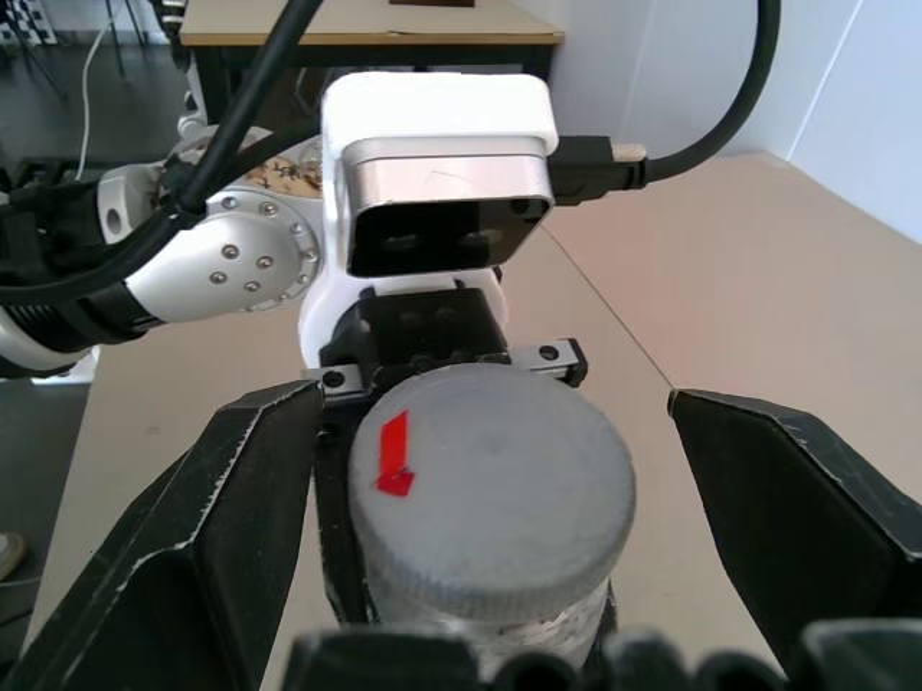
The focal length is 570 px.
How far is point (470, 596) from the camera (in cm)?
7.9
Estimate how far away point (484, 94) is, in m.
0.108
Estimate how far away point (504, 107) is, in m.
0.109
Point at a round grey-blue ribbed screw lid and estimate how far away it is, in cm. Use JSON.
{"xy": [490, 497], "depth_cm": 8.9}
